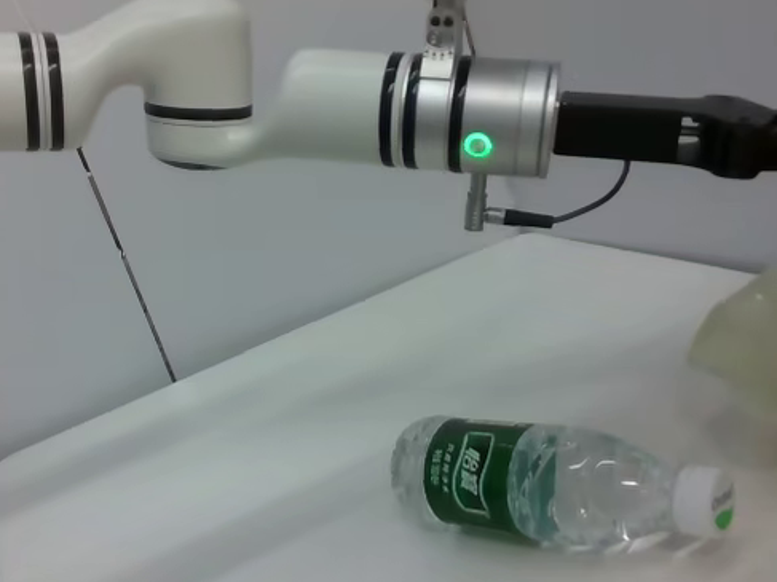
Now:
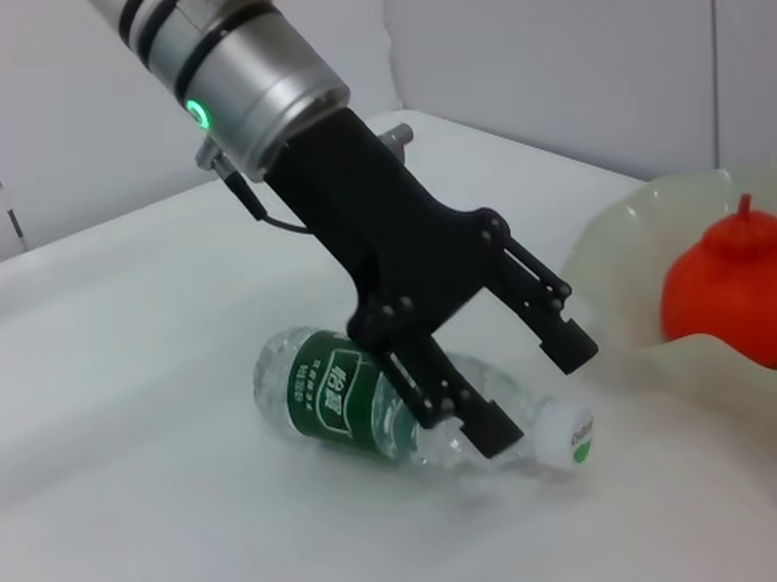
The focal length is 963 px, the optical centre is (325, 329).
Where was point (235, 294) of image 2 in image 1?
[369, 404]
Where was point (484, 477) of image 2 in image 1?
[627, 552]
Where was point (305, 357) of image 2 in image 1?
[439, 442]
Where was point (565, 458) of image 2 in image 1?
[707, 524]
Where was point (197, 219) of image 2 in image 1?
[329, 343]
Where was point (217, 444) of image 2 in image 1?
[359, 537]
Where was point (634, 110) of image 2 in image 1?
[751, 206]
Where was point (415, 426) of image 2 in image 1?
[553, 500]
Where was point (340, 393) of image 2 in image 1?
[475, 473]
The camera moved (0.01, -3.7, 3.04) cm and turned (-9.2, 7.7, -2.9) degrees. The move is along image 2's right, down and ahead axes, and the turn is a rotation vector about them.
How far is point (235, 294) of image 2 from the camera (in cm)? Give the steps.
In image 1: (369, 404)
Lens distortion: small
Without the rotation = (369, 404) rotated by (9.2, -7.7, 2.9) degrees = (239, 248)
Shift in y = 248 - 294 = -46 px
Pixels from centre = 248 - 329 = -81 px
Depth = (focal length * move down - pixels from centre * move ahead) / shift = (963 * (-3.7) - (-81) * 3.04) / (-46) = (-3563.1 - (-246.24)) / (-46) = -3316.86 / (-46) = 72.1 cm
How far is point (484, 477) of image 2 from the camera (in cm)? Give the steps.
In image 1: (627, 552)
Lens distortion: small
Without the rotation = (627, 552) rotated by (9.2, -7.7, 2.9) degrees = (477, 400)
Shift in y = 400 - 477 = -77 px
Pixels from centre = 400 - 329 = 71 px
Depth = (focal length * move down - pixels from centre * move ahead) / shift = (963 * (-3.7) - 71 * 3.04) / (-77) = (-3563.1 - 215.84) / (-77) = -3778.94 / (-77) = 49.1 cm
